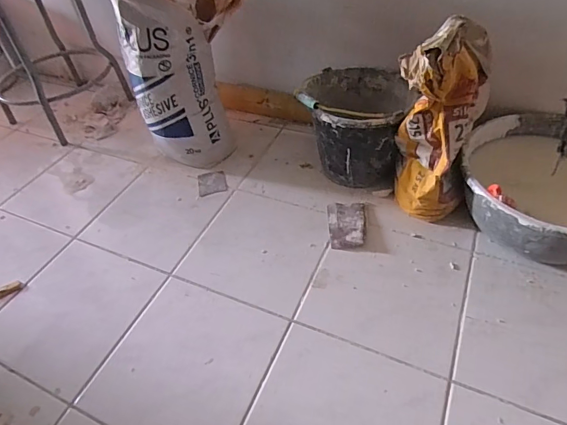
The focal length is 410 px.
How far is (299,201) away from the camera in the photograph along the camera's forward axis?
1.066 m

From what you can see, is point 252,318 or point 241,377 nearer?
point 241,377

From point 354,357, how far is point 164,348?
1.203 feet

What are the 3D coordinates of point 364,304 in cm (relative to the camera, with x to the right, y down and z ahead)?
(16.4, 18.8, 84.8)

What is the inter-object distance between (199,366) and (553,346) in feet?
2.126

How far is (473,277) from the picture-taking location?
0.865 metres

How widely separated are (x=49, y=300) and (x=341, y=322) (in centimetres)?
65.4

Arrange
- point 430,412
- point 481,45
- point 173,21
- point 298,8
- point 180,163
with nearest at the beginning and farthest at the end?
point 430,412, point 481,45, point 173,21, point 298,8, point 180,163

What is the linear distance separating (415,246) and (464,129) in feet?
0.909

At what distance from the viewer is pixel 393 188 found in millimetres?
1044

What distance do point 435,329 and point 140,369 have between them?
567 mm

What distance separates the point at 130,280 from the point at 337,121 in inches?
23.23

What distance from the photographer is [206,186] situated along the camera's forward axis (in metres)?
1.144

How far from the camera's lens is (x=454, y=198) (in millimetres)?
933

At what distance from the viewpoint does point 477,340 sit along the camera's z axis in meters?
0.770

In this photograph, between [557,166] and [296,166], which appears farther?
[296,166]

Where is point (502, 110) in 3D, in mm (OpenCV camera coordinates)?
(529, -249, 980)

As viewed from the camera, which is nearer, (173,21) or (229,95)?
(173,21)

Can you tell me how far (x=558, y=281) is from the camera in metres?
0.844

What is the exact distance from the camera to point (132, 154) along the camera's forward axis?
1401 millimetres

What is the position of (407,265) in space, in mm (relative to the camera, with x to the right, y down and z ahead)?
(271, 116, 902)

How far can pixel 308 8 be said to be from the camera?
1.041 meters

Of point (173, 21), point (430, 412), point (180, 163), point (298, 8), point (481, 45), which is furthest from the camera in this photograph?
point (180, 163)
